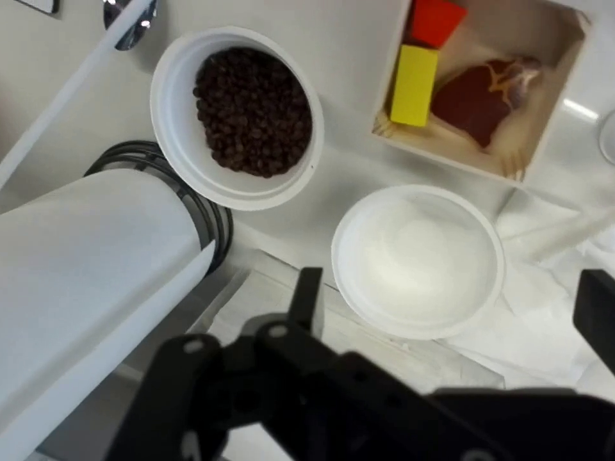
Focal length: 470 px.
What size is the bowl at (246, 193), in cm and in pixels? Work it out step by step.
Actual size ≈ 15.0 cm
Opposite edges: (217, 28), (257, 209)
Apparent size = √((257 − 217)² + (209 − 28)²) = 185 px
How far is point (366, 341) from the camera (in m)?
0.505
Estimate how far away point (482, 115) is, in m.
0.392
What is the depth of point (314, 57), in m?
0.414
